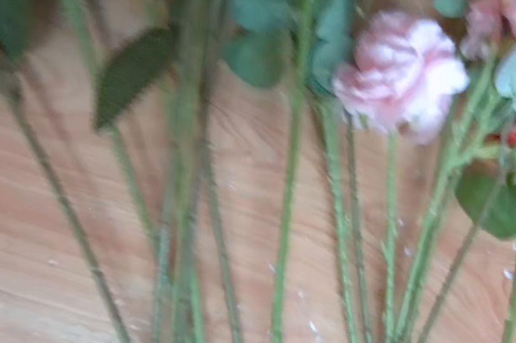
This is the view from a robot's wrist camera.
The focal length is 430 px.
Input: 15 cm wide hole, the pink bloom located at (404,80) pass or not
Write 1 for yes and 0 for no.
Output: 1
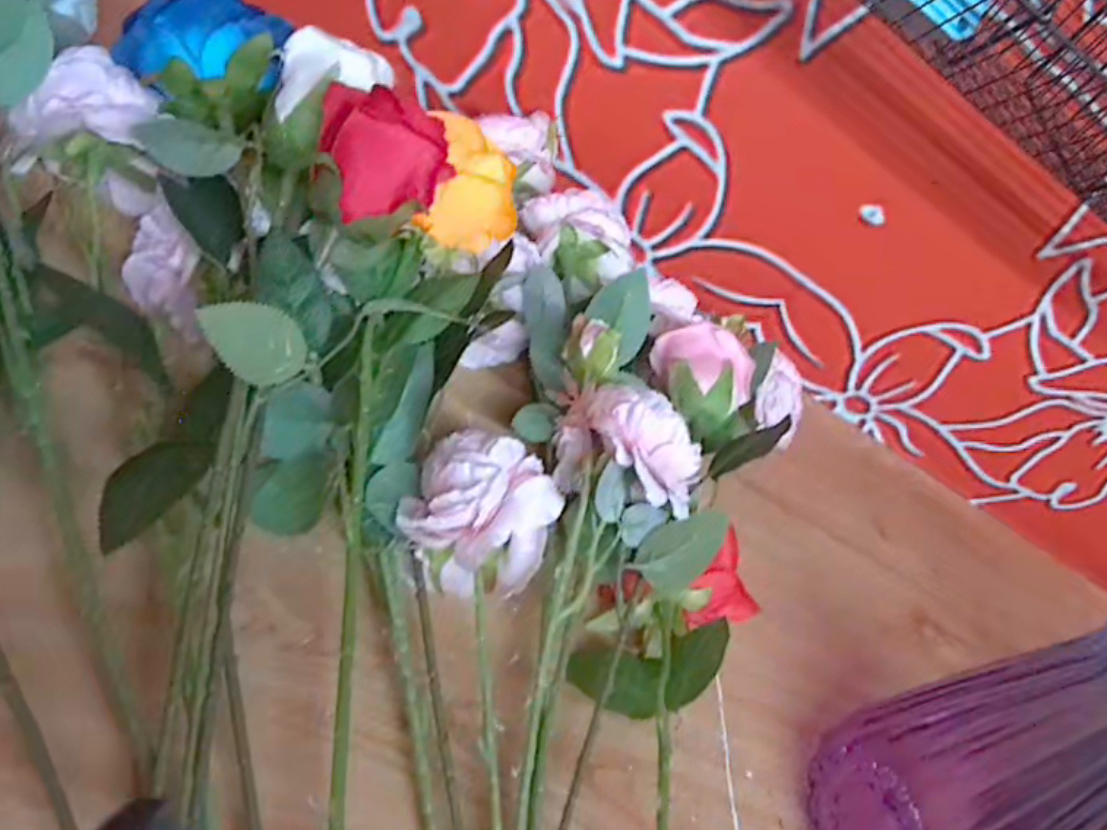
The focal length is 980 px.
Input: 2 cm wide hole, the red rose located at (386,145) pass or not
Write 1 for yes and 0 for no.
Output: 0
